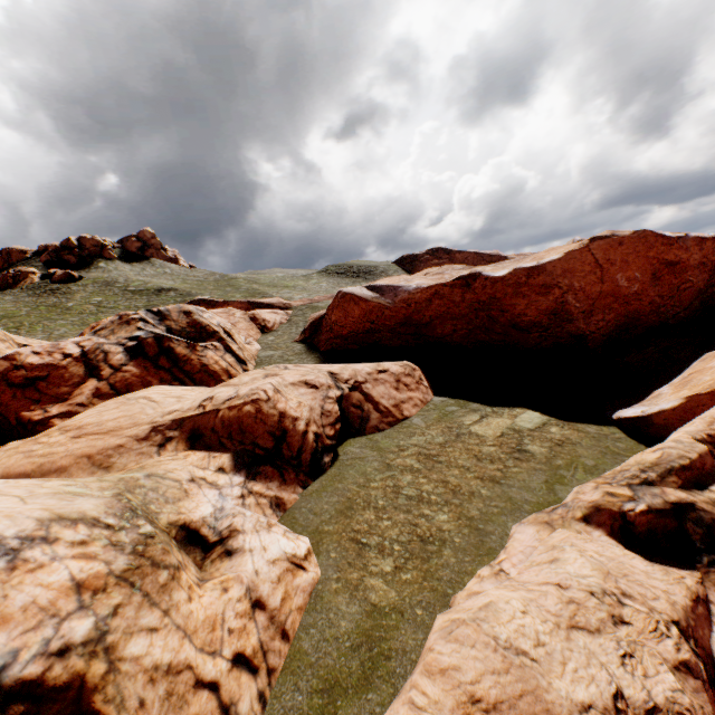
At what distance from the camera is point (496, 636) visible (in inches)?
289

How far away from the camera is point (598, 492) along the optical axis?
1148cm

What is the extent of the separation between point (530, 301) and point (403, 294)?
9595mm

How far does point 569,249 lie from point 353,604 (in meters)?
27.3

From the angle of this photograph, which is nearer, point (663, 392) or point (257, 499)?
point (257, 499)

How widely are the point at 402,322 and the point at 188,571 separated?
24628 mm

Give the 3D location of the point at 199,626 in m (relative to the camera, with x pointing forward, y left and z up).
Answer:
(8.20, 3.62, -6.16)

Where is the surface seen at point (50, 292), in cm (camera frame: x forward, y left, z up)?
(5256, 4509, 961)

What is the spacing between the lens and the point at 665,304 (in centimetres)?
2847

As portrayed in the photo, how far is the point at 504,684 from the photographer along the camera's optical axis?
21.8 ft

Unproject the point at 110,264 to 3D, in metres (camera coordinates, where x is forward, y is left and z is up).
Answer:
(64.31, 44.52, 16.78)

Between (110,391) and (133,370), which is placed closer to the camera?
(110,391)

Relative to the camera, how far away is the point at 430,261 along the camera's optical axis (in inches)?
2921

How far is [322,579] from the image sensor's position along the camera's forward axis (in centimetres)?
1100

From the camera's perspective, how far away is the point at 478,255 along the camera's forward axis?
235ft

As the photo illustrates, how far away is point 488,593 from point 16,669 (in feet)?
29.0

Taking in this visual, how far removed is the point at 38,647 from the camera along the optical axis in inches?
214

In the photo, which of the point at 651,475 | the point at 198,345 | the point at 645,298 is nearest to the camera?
the point at 651,475

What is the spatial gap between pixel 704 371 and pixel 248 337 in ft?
112

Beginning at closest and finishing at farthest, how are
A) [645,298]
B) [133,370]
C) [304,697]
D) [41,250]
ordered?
1. [304,697]
2. [133,370]
3. [645,298]
4. [41,250]

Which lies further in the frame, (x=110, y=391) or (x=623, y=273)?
(x=623, y=273)

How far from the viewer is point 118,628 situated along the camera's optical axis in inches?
255

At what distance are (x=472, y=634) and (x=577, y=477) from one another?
34.9 ft
